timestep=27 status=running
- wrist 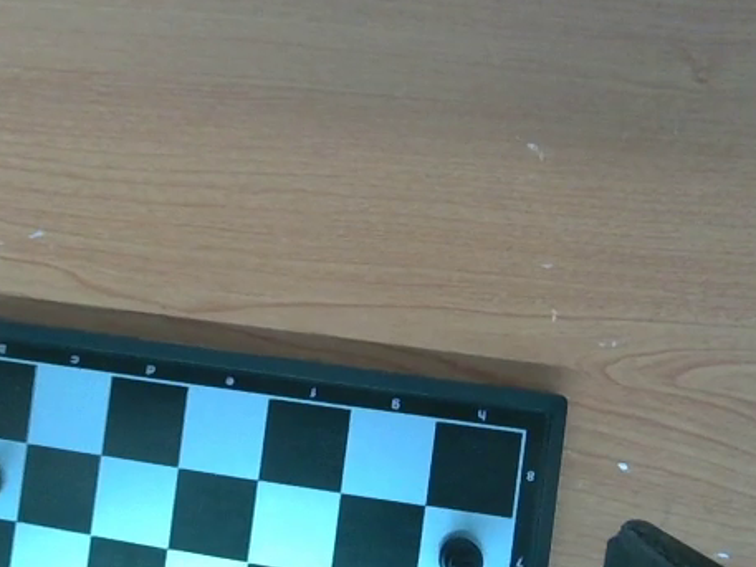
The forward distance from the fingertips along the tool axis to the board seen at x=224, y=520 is 11.8 centimetres.
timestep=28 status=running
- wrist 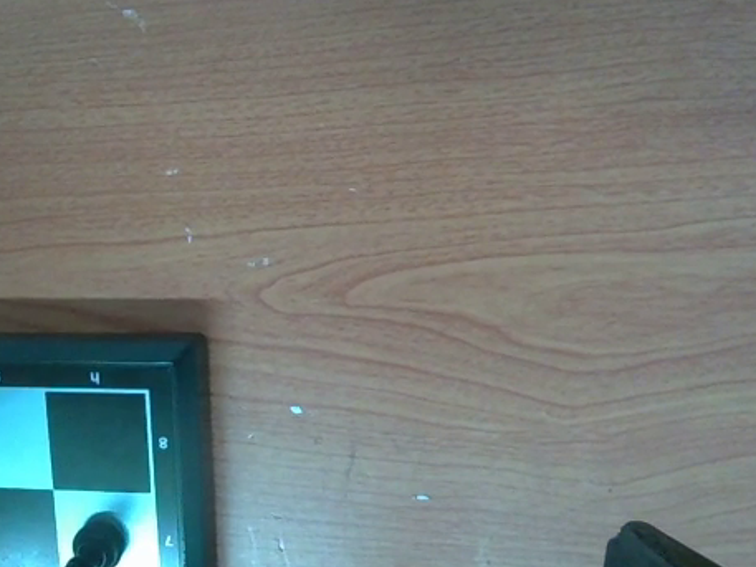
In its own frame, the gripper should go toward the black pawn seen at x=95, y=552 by 6.1 centimetres to the left and 7.4 centimetres down.
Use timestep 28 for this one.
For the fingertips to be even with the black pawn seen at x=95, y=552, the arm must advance 7.1 centimetres.
